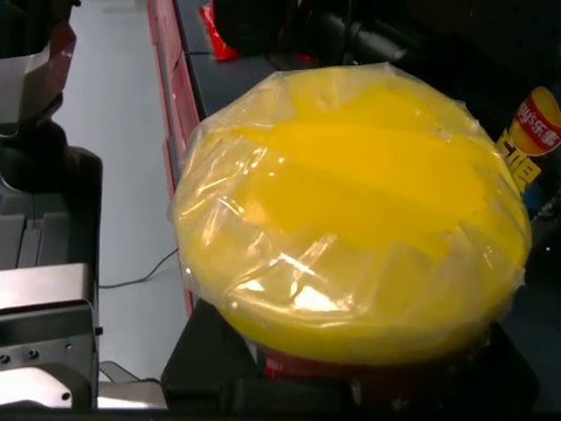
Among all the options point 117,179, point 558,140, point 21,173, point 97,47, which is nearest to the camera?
point 558,140

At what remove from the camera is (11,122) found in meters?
0.409

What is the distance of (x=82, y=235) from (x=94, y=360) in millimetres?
154

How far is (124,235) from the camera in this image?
1.344 m

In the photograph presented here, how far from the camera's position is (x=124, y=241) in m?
1.331

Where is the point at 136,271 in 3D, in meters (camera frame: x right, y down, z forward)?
(-0.472, 0.202, 1.261)

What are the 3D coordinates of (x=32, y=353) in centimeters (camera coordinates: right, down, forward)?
(-25.9, 15.0, 40.4)

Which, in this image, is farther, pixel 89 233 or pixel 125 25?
pixel 125 25

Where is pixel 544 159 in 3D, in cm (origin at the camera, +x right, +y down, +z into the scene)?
(16.3, -3.1, 23.0)

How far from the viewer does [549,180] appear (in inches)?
9.16

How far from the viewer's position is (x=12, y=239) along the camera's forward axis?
1.508ft

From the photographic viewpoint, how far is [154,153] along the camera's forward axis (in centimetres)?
159.1

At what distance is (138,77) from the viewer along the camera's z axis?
75.46 inches

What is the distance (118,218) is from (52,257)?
0.987 metres

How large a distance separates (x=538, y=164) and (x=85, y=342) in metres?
0.455

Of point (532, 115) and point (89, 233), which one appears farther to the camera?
point (89, 233)

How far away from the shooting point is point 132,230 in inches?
53.48

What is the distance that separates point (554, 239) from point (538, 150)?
15.8 centimetres

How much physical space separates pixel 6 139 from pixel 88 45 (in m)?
1.990

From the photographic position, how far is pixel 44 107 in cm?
42.6

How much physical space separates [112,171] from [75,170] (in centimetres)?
107.1

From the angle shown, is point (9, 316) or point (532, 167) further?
point (9, 316)

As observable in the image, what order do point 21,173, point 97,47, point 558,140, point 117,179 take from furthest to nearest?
point 97,47 > point 117,179 > point 21,173 > point 558,140
